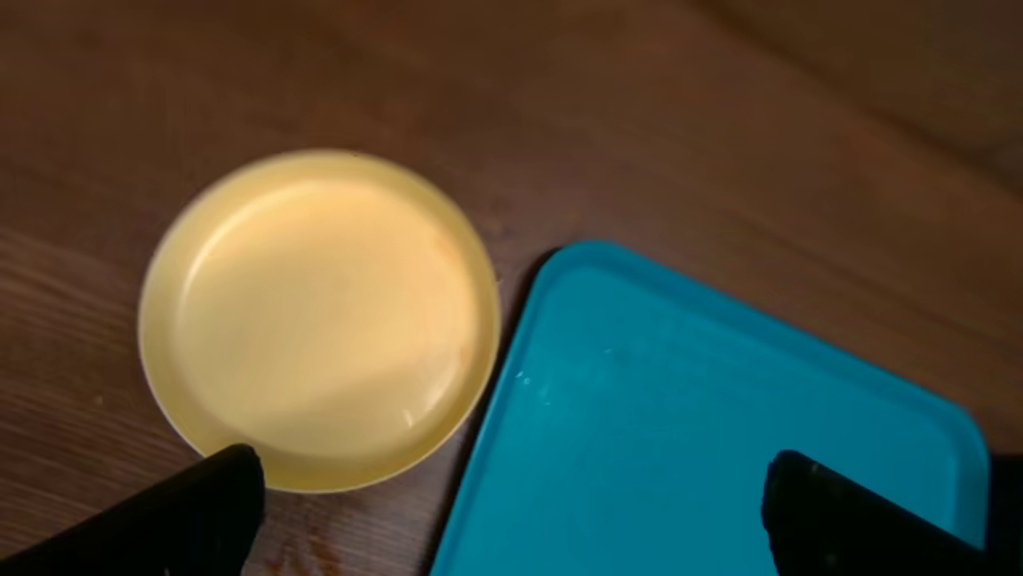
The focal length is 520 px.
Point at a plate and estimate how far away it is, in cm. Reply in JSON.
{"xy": [322, 319], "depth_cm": 29.6}
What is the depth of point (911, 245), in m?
0.449
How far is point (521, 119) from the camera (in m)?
0.356
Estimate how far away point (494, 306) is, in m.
0.302
